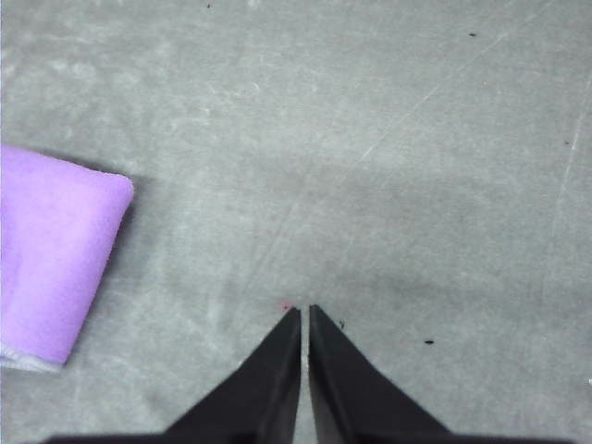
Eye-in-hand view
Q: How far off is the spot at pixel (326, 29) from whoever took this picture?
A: 35.5cm
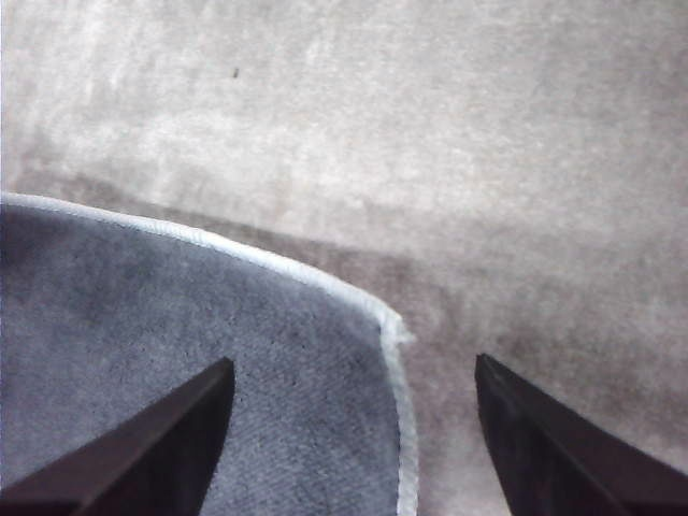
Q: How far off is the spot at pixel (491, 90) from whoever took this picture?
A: 14.6cm
